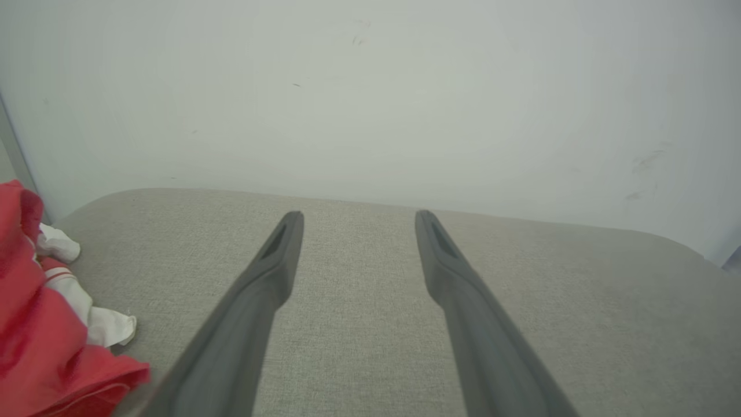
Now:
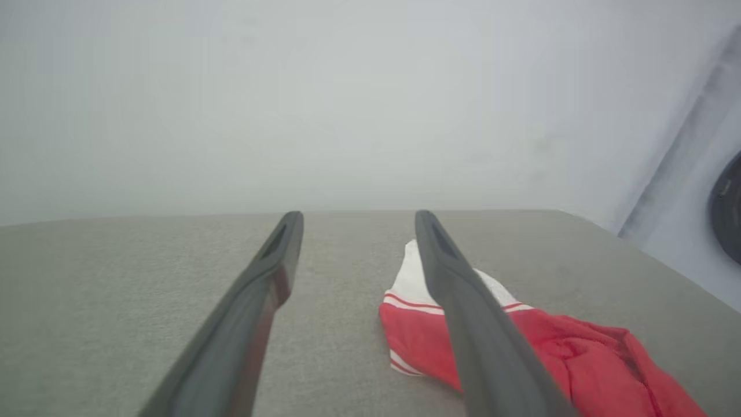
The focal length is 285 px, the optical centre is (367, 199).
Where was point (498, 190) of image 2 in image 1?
[587, 205]
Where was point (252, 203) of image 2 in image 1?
[341, 193]
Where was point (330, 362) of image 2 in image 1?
[441, 341]
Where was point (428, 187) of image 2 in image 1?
[511, 194]
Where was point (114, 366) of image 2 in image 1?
hidden
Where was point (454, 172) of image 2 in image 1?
[541, 182]
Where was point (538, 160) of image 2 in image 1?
[636, 177]
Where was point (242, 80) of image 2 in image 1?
[349, 78]
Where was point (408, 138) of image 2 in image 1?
[497, 142]
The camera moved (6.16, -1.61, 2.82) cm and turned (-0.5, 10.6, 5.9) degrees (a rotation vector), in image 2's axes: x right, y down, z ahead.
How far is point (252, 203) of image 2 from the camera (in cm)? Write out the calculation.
Match in image 1: (341, 193)
Lens distortion: small
Without the rotation = (341, 193) rotated by (0.5, -10.6, -5.9) degrees = (286, 196)
Shift in x = 286 - 252 = 34 px
Pixels from centre = 286 - 367 = -81 px
Depth = (focal length * move right - pixels from centre * move ahead) / shift = (285 * 6.16 - (-81) * 2.82) / 34 = (1755.6 - (-228.42)) / 34 = 1984.02 / 34 = 58.4 cm
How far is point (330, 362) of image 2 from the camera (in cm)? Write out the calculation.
Match in image 1: (441, 341)
Lens distortion: small
Without the rotation = (441, 341) rotated by (0.5, -10.6, -5.9) degrees = (400, 328)
Shift in x = 400 - 330 = 70 px
Pixels from centre = 400 - 367 = 33 px
Depth = (focal length * move right - pixels from centre * move ahead) / shift = (285 * 6.16 - 33 * 2.82) / 70 = (1755.6 - 93.06) / 70 = 1662.54 / 70 = 23.8 cm
